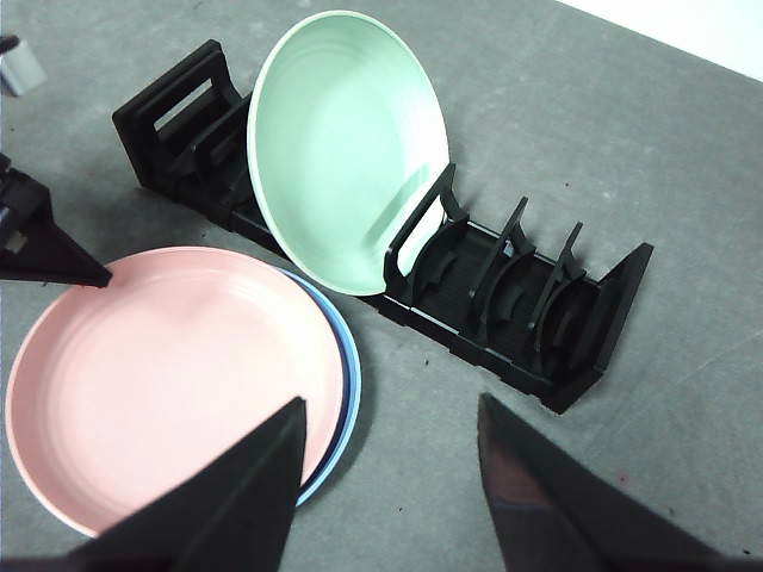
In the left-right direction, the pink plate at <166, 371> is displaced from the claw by 16 centimeters left.
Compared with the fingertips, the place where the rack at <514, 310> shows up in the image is higher.
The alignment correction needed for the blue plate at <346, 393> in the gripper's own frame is 3 centimeters left and 14 centimeters down.
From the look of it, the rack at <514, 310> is 43 centimeters from the camera.
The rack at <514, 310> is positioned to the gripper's right.
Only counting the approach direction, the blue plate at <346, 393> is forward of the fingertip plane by 22 centimeters.
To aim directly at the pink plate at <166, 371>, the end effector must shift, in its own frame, down.
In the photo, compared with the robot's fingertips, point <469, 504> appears lower.
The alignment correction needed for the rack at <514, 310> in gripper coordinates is 10 centimeters right and 10 centimeters down.
